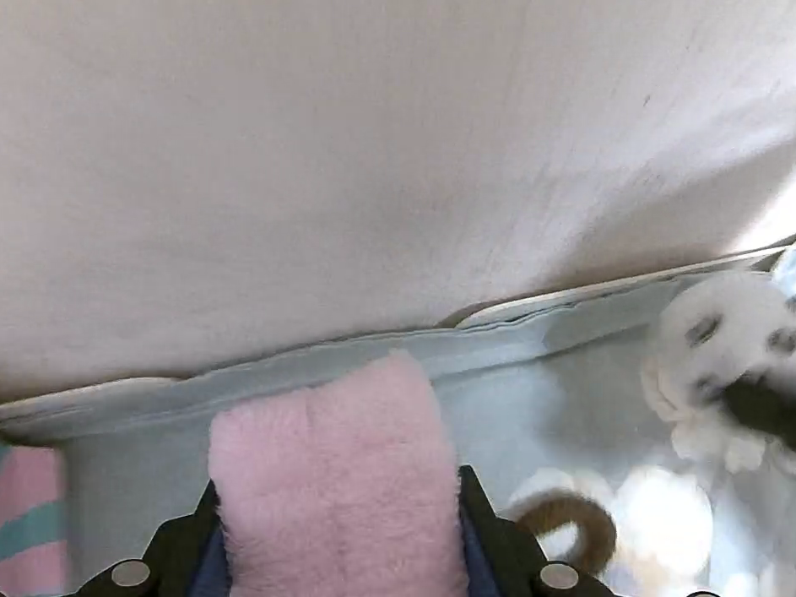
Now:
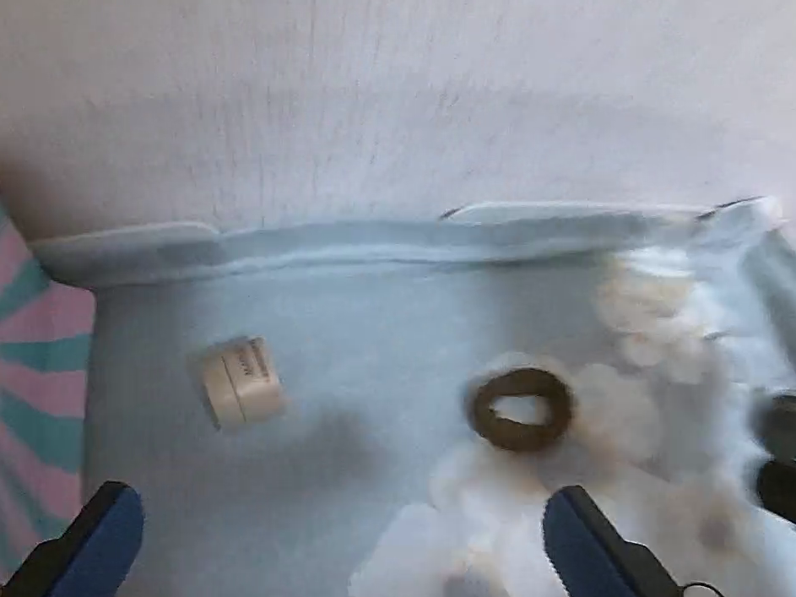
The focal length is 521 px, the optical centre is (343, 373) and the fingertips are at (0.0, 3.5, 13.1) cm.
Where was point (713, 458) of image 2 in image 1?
[771, 556]
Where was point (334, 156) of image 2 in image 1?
[297, 287]
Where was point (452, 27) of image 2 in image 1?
[426, 120]
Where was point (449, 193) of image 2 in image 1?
[455, 296]
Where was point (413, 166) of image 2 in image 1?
[400, 277]
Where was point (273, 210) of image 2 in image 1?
[237, 350]
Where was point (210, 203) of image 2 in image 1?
[159, 355]
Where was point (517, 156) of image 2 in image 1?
[533, 242]
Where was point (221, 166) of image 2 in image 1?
[160, 321]
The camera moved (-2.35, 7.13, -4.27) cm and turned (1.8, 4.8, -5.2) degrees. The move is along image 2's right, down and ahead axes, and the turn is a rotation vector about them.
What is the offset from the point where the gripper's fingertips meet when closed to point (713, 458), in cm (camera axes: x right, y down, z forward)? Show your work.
Match in image 1: (771, 556)
Lens distortion: too large to triangulate
Depth ≈ 25.7 cm
Right of the camera ≈ 22.7 cm
Down from the camera ≈ 5.2 cm
From the fingertips = (right, down, depth) − fingertips = (22.7, 5.2, 25.7) − (0.0, 3.5, 13.1) = (22.7, 1.7, 12.6) cm
Would the fingertips close on that exact spot? no
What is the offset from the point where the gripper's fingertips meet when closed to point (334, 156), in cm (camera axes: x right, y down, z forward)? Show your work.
Match in image 1: (297, 287)
Lens distortion: too large to triangulate
Depth ≈ 21.7 cm
Right of the camera ≈ -0.4 cm
Down from the camera ≈ -9.6 cm
From the fingertips = (right, down, depth) − fingertips = (-0.4, -9.6, 21.7) − (0.0, 3.5, 13.1) = (-0.4, -13.1, 8.6) cm
Would the fingertips close on that exact spot? no
